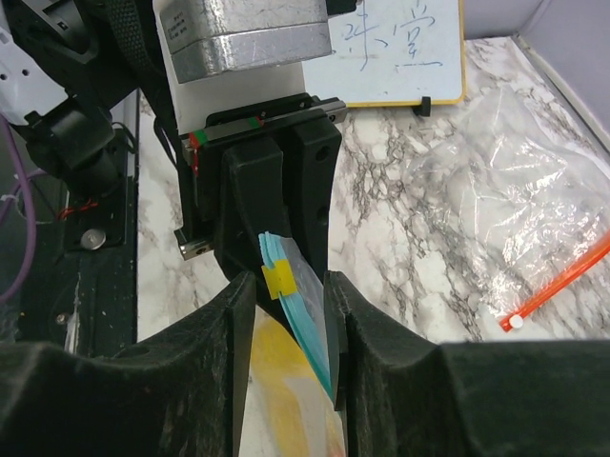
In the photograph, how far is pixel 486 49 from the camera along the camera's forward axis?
70.6 cm

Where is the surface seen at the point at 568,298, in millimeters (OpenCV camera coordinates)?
(324, 85, 460)

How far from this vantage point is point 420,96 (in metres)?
0.583

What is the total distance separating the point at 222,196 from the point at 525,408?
0.482 feet

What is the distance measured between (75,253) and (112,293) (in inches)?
2.99

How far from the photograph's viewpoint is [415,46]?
57.9 cm

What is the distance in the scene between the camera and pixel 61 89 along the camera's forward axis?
1.216 ft

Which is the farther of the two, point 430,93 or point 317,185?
point 430,93

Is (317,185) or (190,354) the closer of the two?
(190,354)

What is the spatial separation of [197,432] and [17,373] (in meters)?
0.041

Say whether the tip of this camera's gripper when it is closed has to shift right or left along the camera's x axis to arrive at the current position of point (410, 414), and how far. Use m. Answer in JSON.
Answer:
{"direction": "right", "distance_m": 0.019}

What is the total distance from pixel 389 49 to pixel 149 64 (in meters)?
0.510

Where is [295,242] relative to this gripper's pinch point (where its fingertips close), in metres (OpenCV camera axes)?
(0.002, -0.012, 0.034)

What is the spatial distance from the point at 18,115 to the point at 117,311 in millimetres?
223

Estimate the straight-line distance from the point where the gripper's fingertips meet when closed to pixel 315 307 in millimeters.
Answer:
22

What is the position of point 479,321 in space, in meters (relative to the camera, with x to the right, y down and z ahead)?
(0.204, 0.108, 0.440)

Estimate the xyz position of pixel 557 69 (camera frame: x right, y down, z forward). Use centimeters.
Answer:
(46.6, -29.9, 69.0)

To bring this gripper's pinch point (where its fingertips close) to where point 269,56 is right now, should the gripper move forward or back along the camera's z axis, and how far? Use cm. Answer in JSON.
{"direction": "back", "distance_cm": 4.6}

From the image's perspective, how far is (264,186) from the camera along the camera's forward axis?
15.2 cm

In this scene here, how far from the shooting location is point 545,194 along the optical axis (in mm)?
539

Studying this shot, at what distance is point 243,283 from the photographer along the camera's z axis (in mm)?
124

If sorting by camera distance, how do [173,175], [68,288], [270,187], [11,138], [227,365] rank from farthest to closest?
[173,175] → [68,288] → [11,138] → [270,187] → [227,365]

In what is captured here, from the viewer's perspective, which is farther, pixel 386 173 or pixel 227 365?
pixel 386 173

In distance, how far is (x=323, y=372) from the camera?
0.457 feet

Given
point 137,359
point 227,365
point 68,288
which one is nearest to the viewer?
point 137,359

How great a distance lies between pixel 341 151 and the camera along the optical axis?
0.561m

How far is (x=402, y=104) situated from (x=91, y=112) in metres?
0.428
